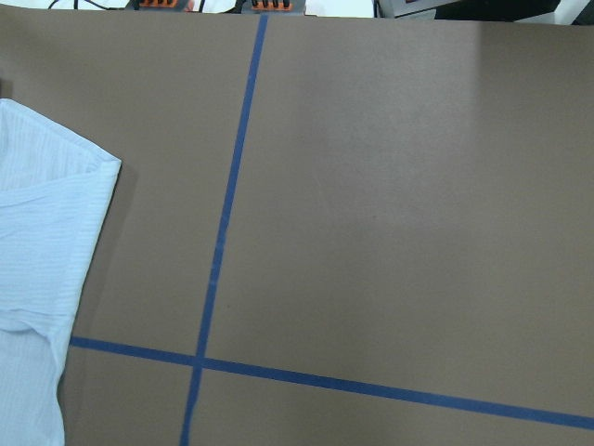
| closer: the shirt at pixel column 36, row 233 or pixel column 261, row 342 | pixel column 261, row 342 |
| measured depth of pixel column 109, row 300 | 44.6 cm |
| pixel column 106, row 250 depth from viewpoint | 46.1 cm |
